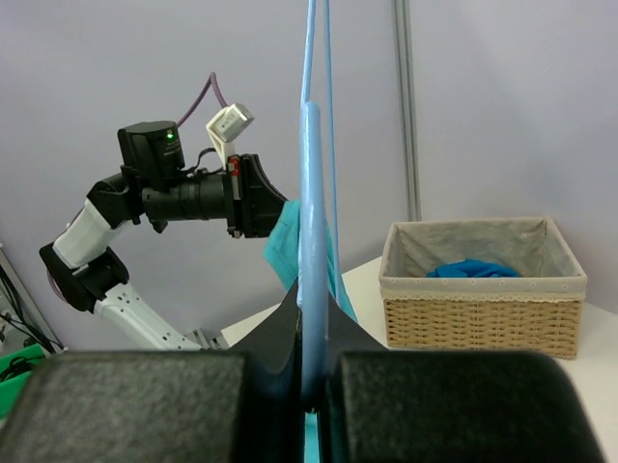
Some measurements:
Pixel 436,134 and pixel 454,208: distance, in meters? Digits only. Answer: 0.213
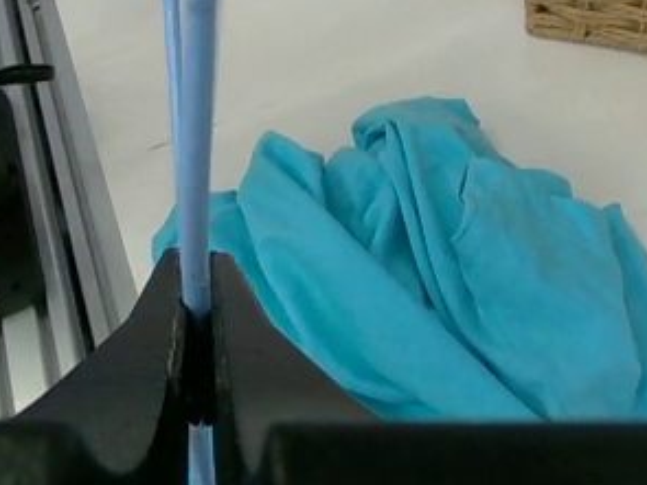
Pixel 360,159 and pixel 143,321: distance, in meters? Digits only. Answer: 0.333
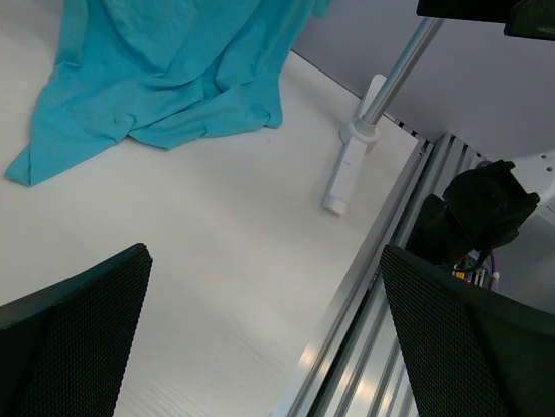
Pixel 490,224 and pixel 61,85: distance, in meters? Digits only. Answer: 0.522
